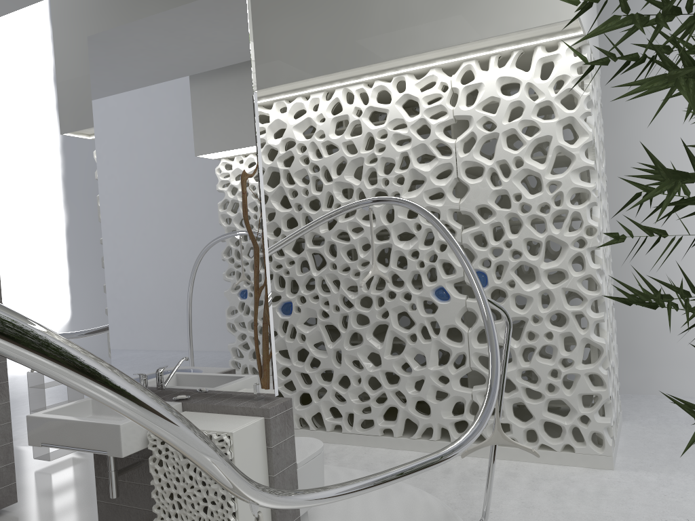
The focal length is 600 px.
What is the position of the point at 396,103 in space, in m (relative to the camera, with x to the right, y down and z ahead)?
(0.40, -1.29, 4.96)

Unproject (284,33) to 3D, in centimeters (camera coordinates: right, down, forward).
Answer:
(-52, -186, 494)

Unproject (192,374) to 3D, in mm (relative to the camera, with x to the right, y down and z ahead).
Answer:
(-807, 591, 3131)

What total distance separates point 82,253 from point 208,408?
26.5ft

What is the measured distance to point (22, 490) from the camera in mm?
4300

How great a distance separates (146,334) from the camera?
3270 millimetres

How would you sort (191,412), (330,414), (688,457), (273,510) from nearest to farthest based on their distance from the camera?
(273,510), (191,412), (688,457), (330,414)

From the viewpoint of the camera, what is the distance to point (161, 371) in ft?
10.6

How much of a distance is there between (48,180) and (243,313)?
8.85m

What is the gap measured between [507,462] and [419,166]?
7.93 feet

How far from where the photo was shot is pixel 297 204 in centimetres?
546

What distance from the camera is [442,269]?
487cm

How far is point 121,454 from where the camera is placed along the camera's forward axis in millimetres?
2661

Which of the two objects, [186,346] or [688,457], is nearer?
[186,346]

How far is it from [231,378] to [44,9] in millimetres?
9784

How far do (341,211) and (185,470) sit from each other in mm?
2325

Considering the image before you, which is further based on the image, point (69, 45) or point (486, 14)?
point (69, 45)

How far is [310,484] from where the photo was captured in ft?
10.6

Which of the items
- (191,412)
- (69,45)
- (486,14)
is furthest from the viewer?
(69,45)

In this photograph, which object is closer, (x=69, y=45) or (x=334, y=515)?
(x=334, y=515)

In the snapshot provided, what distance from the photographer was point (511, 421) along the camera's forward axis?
4.63 m

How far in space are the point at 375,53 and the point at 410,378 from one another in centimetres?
261

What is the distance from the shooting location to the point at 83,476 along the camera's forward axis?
14.8 feet
